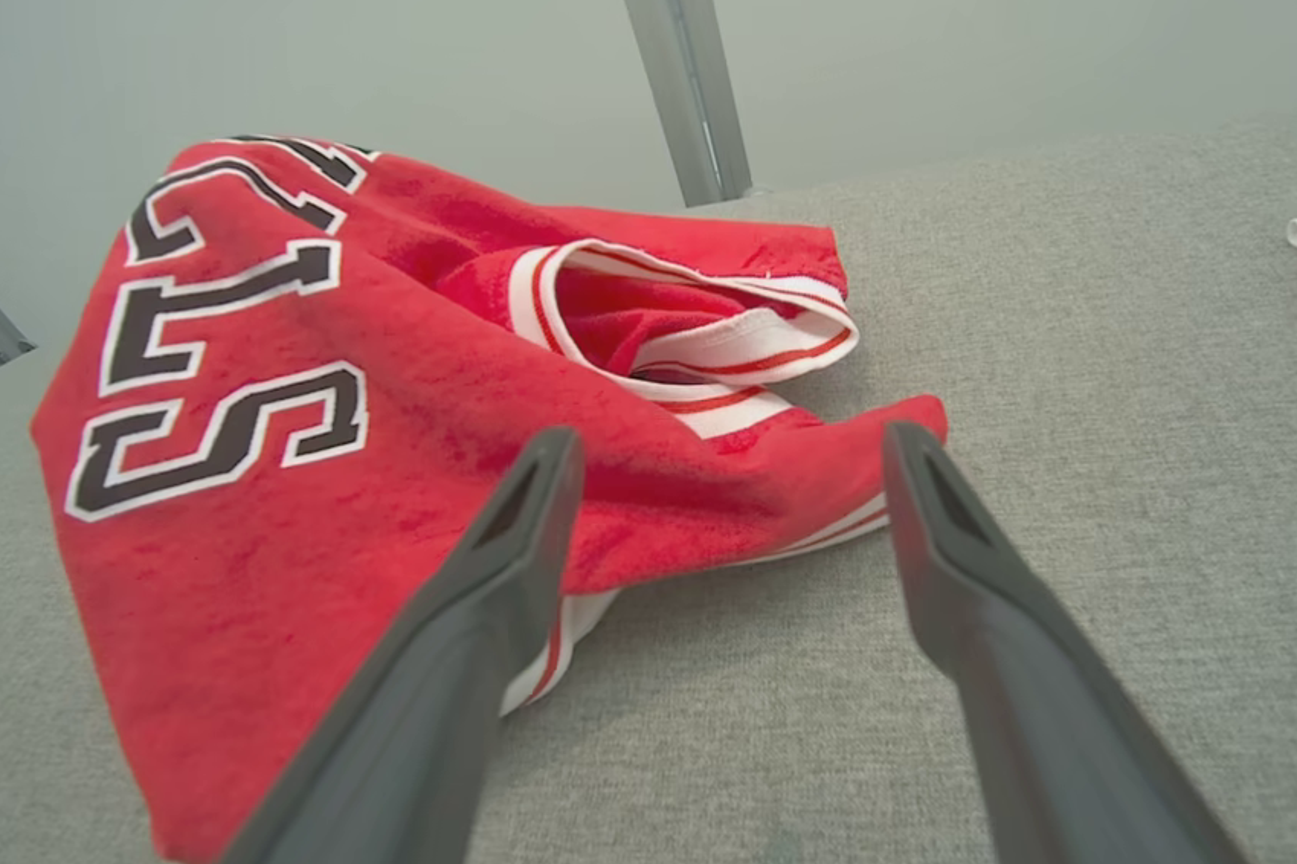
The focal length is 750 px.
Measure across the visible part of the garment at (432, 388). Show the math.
Actual size ≈ 20.9 cm
Opposite edges: (68, 572), (758, 225)
Size in the image = √((758 − 68)² + (572 − 225)²) = 772 px
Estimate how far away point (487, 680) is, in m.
0.077
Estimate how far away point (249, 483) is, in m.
0.167
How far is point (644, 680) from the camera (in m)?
0.190
